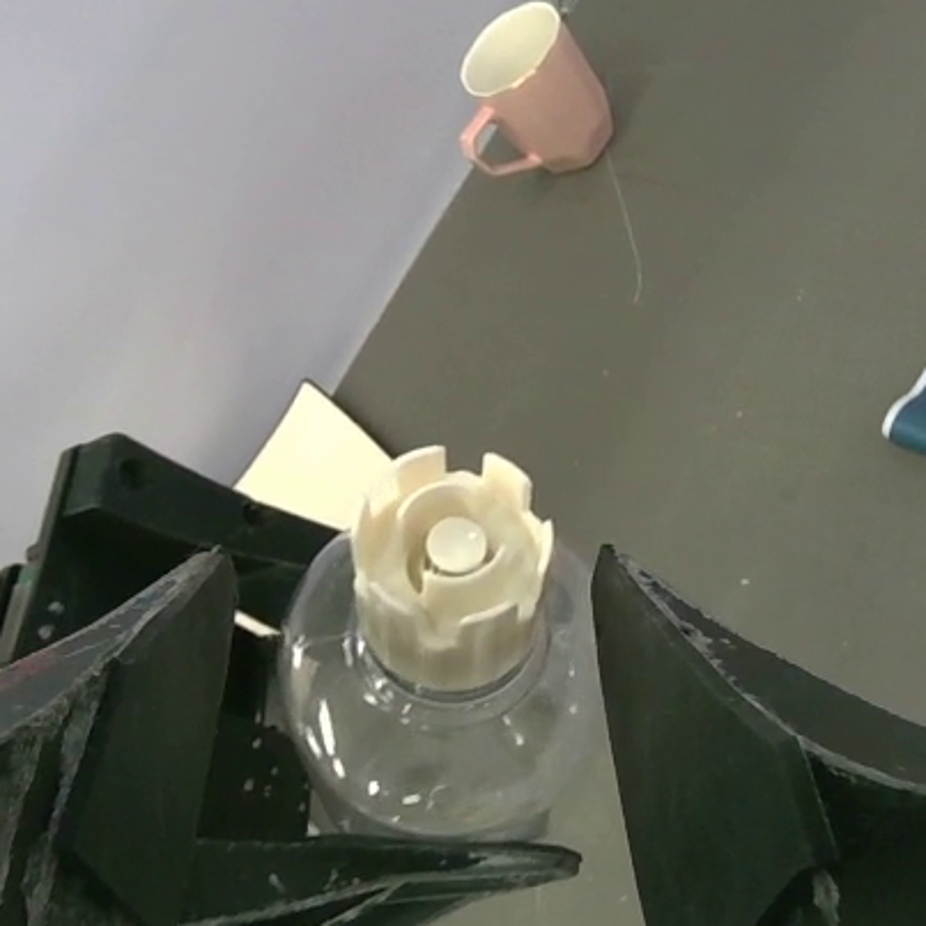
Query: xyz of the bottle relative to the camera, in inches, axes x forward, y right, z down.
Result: 6.0, 0.0, 1.5
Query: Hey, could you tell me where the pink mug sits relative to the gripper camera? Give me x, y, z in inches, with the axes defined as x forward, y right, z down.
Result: 26.3, 2.6, -11.2
